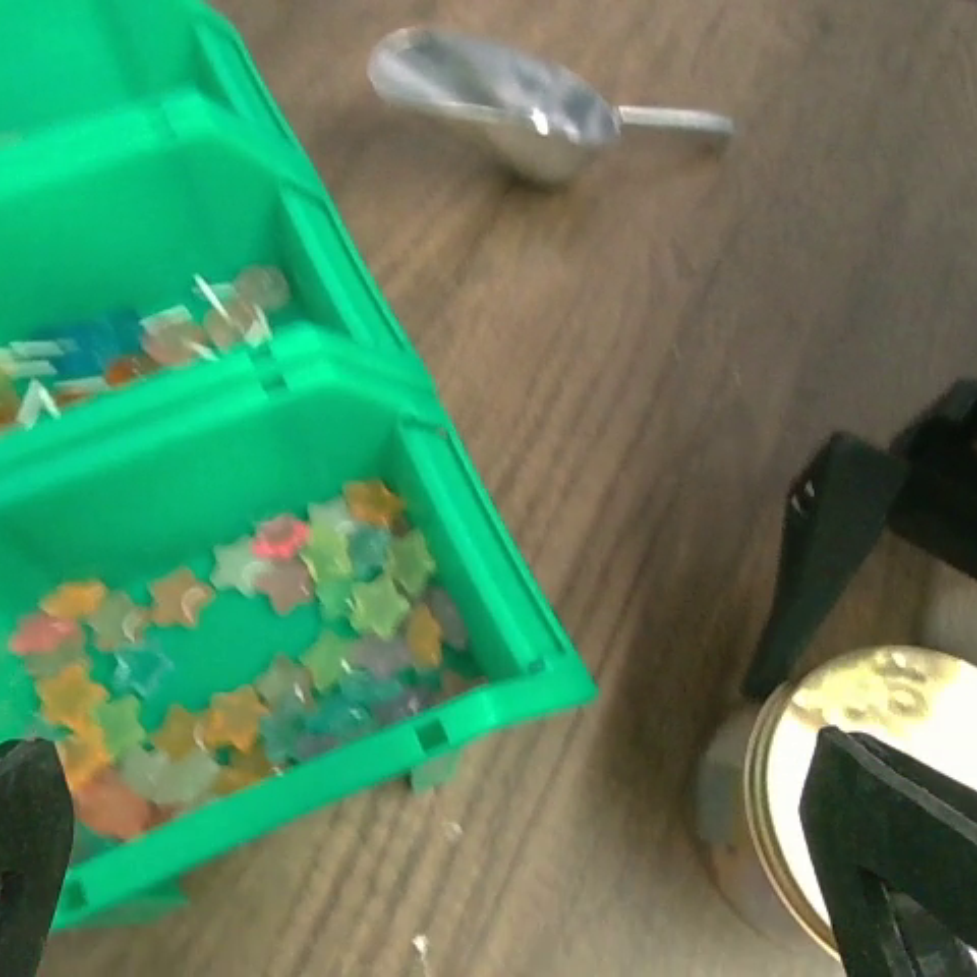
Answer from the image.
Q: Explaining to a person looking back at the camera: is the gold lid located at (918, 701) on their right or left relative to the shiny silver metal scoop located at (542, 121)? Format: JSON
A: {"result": "left"}
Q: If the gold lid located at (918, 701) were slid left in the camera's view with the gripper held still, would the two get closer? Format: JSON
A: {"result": "yes"}
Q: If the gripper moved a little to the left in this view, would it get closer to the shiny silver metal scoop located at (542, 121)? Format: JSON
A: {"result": "no"}
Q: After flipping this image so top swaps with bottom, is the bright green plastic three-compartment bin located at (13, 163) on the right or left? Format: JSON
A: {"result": "left"}
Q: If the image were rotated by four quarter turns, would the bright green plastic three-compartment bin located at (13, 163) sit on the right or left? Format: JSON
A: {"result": "left"}
